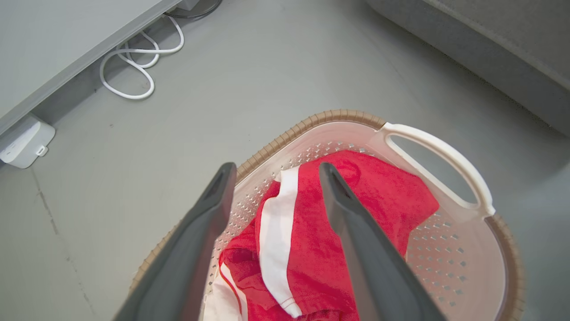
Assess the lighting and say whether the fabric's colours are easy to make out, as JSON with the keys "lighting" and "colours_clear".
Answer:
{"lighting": "soft and even", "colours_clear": true}
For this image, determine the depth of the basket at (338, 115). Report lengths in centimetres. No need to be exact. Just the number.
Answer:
21
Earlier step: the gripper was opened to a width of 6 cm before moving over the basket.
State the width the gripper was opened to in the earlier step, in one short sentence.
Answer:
The gripper was opened to 6 cm.
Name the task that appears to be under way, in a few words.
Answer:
Handling laundry in a basket
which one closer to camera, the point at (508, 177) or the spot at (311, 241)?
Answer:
spot at (311, 241)
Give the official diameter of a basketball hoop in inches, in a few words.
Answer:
18 inches
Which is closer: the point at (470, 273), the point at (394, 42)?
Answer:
point at (470, 273)
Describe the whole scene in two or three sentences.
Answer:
A two-fingered gripper is positioned above a pale pink basket with a tan rim and a white handle, which holds red and white fabric. The basket sits on a plain grey floor. A white cable and a small white device lie near a grey piece of furniture at the upper left, and another grey object is at the upper right.
